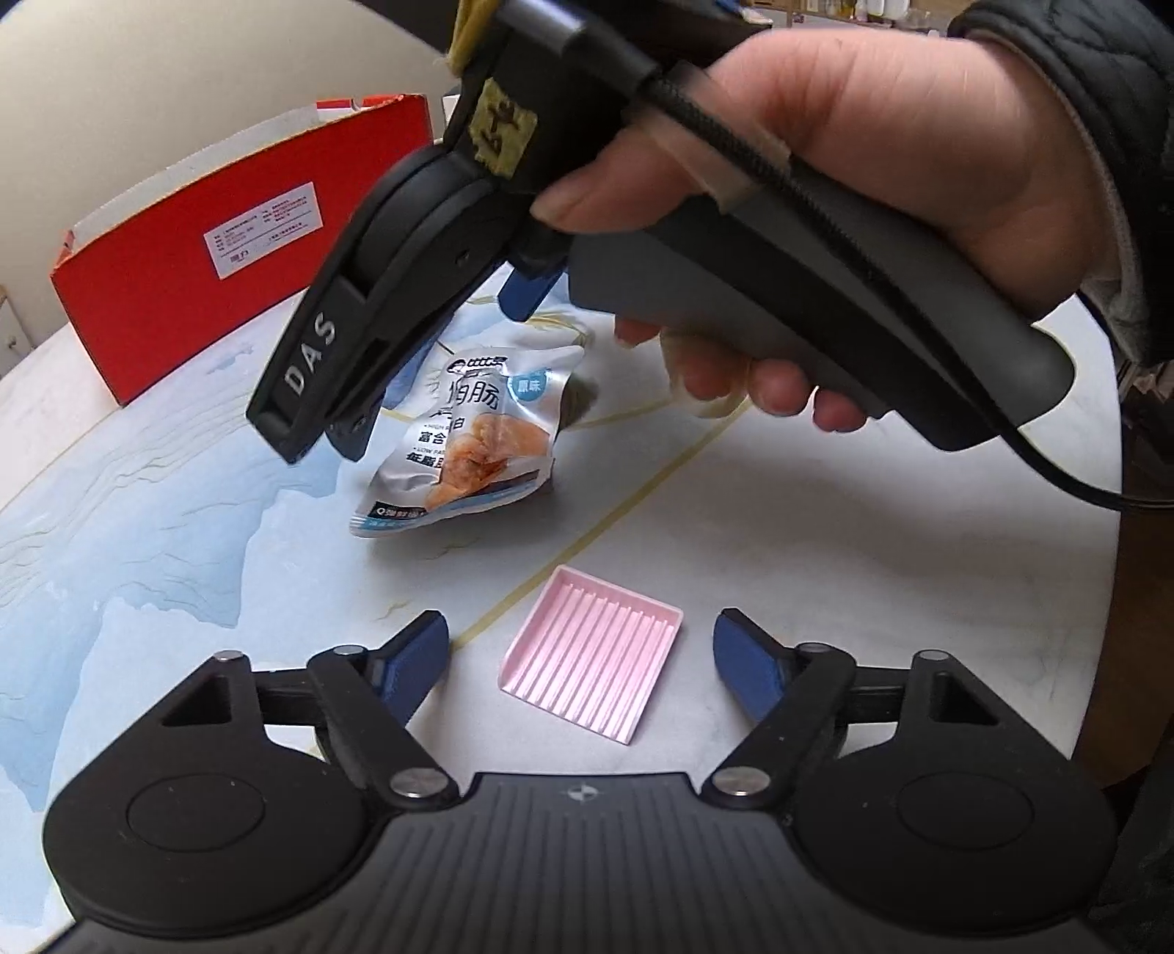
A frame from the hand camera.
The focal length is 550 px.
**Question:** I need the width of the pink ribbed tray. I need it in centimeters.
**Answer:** roughly 4 centimetres

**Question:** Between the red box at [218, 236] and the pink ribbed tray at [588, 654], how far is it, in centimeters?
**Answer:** roughly 32 centimetres

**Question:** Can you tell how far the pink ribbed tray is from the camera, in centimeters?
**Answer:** roughly 16 centimetres

